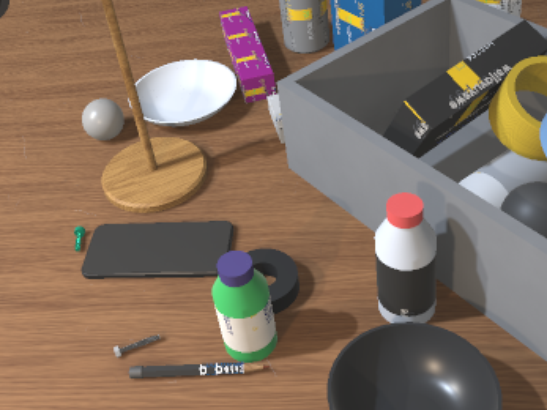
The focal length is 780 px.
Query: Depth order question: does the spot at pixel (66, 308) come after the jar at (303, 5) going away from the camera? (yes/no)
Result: no
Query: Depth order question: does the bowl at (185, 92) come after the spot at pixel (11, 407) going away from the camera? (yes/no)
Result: yes
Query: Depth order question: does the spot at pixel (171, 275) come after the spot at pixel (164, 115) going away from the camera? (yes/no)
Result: no
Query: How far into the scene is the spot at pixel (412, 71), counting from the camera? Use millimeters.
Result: 938 mm
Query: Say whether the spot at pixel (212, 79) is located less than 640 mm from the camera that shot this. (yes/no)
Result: no
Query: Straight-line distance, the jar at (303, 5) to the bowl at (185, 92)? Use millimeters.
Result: 195 mm
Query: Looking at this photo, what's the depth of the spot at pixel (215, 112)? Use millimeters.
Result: 965 mm
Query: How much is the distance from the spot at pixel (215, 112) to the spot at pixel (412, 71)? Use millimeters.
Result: 244 mm
